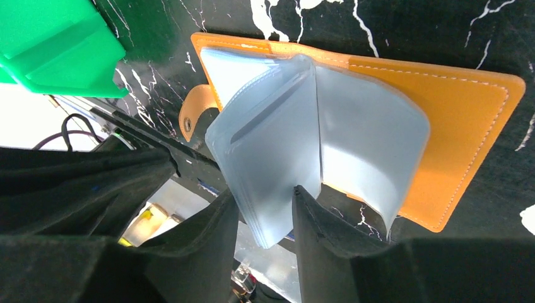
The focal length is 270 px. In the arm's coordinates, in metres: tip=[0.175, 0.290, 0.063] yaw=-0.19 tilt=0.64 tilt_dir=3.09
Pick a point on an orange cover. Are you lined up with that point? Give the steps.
Orange cover: pixel (467, 99)
Going straight down, the gripper lands at: (310, 133)
Offset right in the image ~ 0.058 m
Offset up in the image ~ 0.064 m
Image right, in the arm's axes = (cos(yaw), sin(yaw)) = (cos(-0.19), sin(-0.19)) = (0.982, -0.189)
Image up, in the arm's axes = (-sin(yaw), cos(yaw)) = (0.189, 0.982)
Move = offset right * image right + offset up * image up = 0.058 * (0.982, -0.189) + 0.064 * (0.189, 0.982) = (0.069, 0.052) m
Target = tip + move = (0.175, 0.290) + (0.069, 0.052) = (0.244, 0.342) m
Length of the move = sqrt(0.069**2 + 0.052**2) = 0.086 m
Lined up (within 0.02 m)? 0.086 >= 0.02, so no
